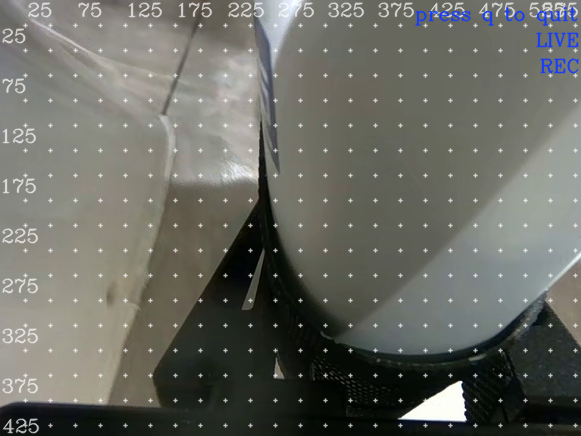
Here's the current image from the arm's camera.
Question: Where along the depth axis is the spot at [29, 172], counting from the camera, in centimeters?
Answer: 29.1 centimetres.

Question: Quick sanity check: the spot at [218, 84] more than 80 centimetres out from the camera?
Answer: No.

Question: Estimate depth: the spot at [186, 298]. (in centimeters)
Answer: 29.4 centimetres.

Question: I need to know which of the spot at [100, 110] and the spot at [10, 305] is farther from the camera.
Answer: The spot at [100, 110].

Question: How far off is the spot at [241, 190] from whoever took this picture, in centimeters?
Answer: 32.2 centimetres.

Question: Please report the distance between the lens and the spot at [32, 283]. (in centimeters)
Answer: 27.2 centimetres.

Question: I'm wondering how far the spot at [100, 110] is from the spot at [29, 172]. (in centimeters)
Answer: 7.0 centimetres.

